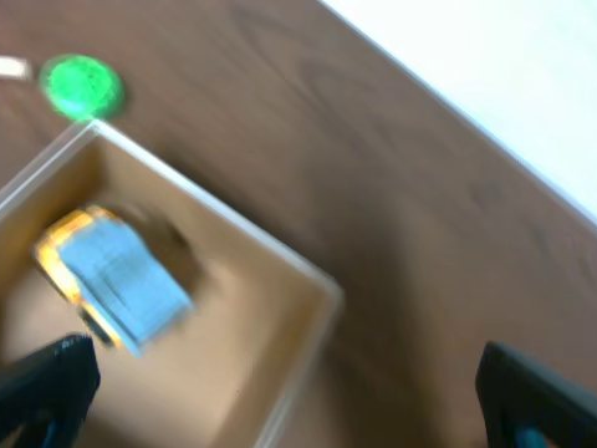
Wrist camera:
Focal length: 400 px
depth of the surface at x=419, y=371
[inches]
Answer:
Around 14.7 in.
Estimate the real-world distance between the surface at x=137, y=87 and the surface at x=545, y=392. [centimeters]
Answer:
37.5 cm
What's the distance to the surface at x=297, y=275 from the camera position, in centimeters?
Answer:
28.0 cm or so.
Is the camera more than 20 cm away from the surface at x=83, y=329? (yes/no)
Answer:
Yes
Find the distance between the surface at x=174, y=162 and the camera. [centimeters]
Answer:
The camera is 34.9 cm from the surface at x=174, y=162.
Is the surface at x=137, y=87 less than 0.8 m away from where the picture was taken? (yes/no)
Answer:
Yes
